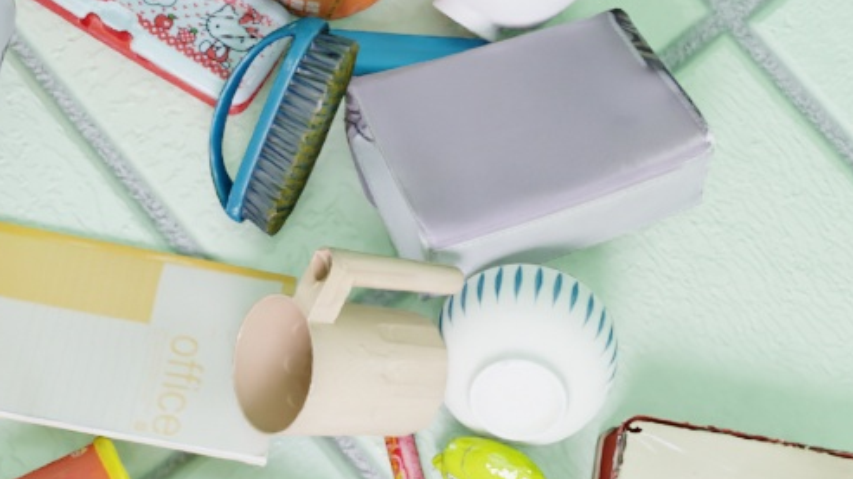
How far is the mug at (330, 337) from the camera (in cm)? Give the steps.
Edge pixels: (233, 356), (447, 356)
True size across the view ≈ 12.7 cm
Size in pixels = 447 - 233 = 214 px
Focal length ≈ 1590 px
Depth = focal length * true size / size in pixels = 1590 * 12.7 / 214 = 94.4 cm
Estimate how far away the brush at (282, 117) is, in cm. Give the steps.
Edge pixels: (312, 19), (229, 218)
True size across the view ≈ 13.6 cm
Size in pixels = sqrt((312 - 229)^2 + (218 - 19)^2) = 216 px
Depth = focal length * true size / size in pixels = 1590 * 13.6 / 216 = 100.1 cm
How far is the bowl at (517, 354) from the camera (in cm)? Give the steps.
Edge pixels: (527, 263), (527, 444)
True size across the view ≈ 11.1 cm
Size in pixels = 444 - 263 = 181 px
Depth = focal length * true size / size in pixels = 1590 * 11.1 / 181 = 97.5 cm
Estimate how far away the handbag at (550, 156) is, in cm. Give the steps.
Edge pixels: (365, 193), (695, 104)
True size across the view ≈ 21.9 cm
Size in pixels = sqrt((695 - 365)^2 + (193 - 104)^2) = 342 px
Depth = focal length * true size / size in pixels = 1590 * 21.9 / 342 = 101.8 cm
